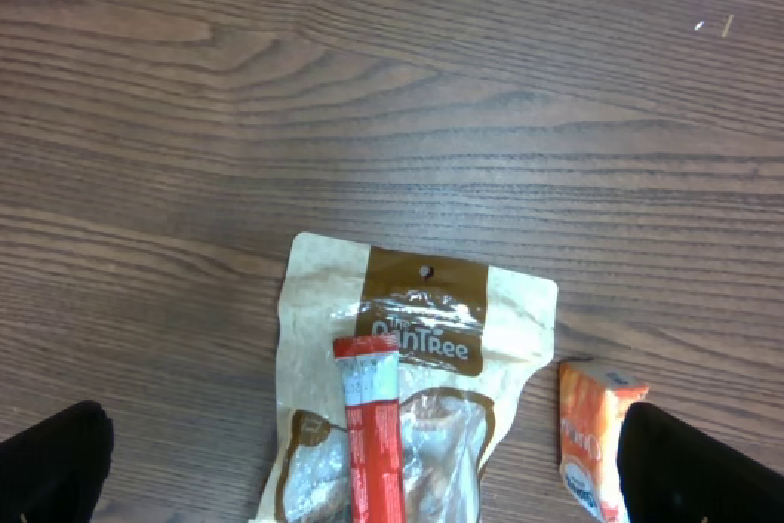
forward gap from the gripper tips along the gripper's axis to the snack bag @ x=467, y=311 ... 15.5 cm
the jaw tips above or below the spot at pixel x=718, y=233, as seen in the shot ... below
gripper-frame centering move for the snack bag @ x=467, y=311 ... right: 6.0 cm and down: 7.1 cm
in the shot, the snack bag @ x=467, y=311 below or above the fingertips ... above
